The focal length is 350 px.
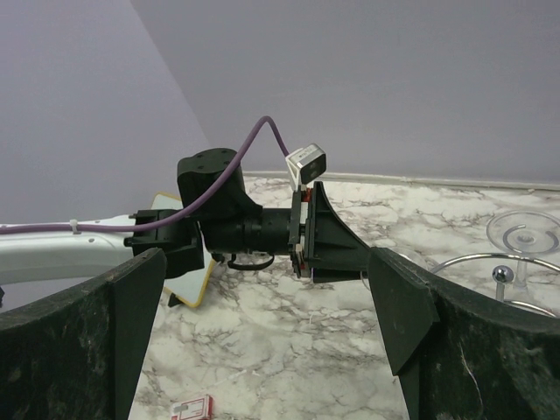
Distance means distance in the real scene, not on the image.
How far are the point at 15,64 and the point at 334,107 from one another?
0.686 m

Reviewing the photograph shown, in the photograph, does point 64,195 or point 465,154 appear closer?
point 465,154

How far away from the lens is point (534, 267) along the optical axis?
0.565 meters

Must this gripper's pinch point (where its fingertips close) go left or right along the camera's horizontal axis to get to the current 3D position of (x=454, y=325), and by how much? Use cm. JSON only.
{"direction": "right", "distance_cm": 4.6}

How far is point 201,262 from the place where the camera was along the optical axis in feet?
1.282

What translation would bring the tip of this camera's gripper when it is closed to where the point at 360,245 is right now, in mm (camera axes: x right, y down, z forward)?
(92, 19, 227)

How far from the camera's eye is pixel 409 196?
2.596 feet

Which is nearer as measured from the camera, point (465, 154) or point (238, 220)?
point (238, 220)

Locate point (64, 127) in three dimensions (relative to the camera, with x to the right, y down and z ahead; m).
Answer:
(-0.501, -0.194, 0.785)

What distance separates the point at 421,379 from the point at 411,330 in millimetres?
13

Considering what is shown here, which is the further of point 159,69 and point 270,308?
point 159,69

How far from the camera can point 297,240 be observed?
0.362m

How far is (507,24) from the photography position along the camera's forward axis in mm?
552

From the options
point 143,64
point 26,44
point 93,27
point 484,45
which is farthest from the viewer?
point 143,64

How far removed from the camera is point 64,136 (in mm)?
789

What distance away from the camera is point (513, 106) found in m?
0.631

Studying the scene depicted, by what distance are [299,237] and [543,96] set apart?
548 millimetres

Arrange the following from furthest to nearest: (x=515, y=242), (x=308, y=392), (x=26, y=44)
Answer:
(x=26, y=44) > (x=308, y=392) > (x=515, y=242)

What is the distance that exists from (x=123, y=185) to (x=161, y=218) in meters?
0.605

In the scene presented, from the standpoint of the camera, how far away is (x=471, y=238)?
2.131ft

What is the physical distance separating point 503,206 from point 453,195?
9.8 cm

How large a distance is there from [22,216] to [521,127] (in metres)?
1.037

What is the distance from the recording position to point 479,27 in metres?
0.574

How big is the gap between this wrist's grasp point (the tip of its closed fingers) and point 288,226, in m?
0.229

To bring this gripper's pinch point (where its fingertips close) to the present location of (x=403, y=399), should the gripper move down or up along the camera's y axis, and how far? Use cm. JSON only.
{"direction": "down", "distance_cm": 4.2}

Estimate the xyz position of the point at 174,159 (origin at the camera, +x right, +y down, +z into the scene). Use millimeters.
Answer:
(-325, -158, 1044)

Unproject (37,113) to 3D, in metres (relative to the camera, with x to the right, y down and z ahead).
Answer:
(-0.531, -0.213, 0.739)
